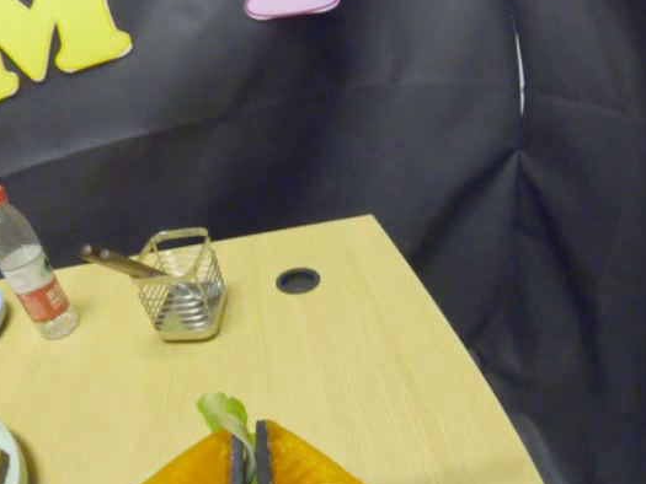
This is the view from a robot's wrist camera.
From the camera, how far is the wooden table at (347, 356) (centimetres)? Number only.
38.5
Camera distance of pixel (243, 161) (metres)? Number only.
0.719
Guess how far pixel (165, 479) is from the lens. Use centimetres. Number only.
8.6
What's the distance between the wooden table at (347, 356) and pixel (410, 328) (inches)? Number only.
3.1
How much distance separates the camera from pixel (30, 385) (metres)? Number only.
0.347
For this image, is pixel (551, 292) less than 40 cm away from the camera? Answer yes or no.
no
